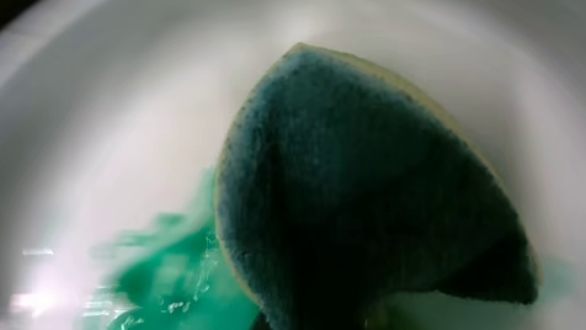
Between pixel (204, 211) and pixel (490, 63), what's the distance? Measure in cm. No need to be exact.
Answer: Straight line: 8 centimeters.
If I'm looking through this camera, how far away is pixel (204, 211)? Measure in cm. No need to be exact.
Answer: That's 9 centimeters.
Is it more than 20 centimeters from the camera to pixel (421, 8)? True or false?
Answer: False.
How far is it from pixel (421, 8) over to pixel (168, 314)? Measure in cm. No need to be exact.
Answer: Around 9 centimeters, point to point.
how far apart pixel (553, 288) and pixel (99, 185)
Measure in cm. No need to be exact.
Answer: I get 13 centimeters.
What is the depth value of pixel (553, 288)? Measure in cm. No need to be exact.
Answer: I'd estimate 12 centimeters.
